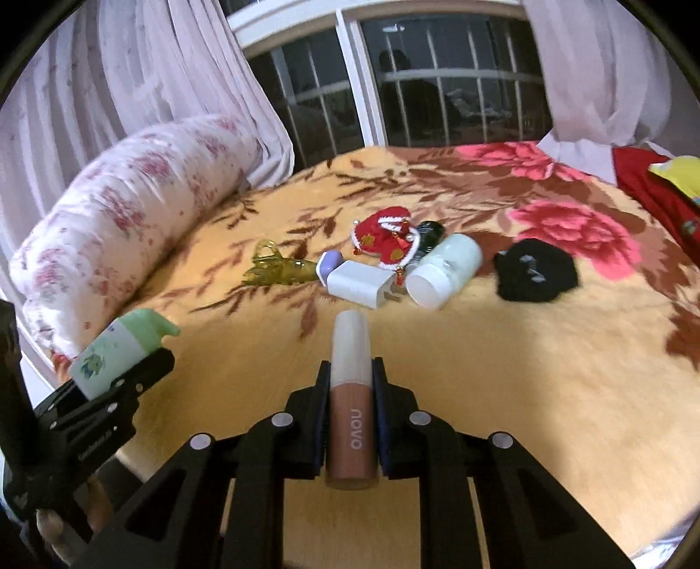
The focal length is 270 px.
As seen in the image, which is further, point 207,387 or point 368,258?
point 368,258

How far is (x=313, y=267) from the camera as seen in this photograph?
281mm

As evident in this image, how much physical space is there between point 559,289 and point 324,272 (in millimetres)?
208

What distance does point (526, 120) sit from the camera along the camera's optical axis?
19.04 inches

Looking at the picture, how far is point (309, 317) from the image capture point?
8.72 inches

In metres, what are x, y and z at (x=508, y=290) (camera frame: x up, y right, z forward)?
(0.011, 0.123, 0.186)

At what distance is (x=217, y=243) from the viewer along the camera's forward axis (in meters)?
0.385

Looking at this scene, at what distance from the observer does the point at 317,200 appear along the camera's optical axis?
44.4 cm

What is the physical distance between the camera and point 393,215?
0.248 m

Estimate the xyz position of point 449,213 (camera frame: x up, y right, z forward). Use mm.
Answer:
(115, 124, 314)

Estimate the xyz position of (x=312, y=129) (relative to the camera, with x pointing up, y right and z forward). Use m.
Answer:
(0.518, -0.118, 0.671)

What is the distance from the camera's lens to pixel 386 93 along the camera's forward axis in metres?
0.553

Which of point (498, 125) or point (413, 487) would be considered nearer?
point (413, 487)

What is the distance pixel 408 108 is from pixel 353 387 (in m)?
0.747

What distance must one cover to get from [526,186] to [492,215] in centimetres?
14.9

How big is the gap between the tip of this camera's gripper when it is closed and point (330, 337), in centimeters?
6.6

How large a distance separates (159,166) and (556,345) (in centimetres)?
58.6

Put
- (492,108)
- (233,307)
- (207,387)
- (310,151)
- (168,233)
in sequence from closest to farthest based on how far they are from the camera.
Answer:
(207,387), (233,307), (168,233), (492,108), (310,151)

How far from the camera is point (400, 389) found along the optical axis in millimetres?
95

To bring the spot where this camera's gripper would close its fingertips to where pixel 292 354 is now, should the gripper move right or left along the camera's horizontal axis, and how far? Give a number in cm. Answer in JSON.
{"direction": "left", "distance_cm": 4.2}

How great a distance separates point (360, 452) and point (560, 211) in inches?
15.45

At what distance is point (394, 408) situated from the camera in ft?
0.279

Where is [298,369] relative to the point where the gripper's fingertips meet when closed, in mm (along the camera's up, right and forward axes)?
(-5, -35, 36)

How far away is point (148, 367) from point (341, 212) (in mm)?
314

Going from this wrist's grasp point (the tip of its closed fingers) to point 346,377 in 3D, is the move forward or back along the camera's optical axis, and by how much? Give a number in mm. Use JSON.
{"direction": "back", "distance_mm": 30}

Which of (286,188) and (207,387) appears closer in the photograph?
(207,387)

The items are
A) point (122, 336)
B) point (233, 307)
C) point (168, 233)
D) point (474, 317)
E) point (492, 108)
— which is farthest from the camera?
point (492, 108)
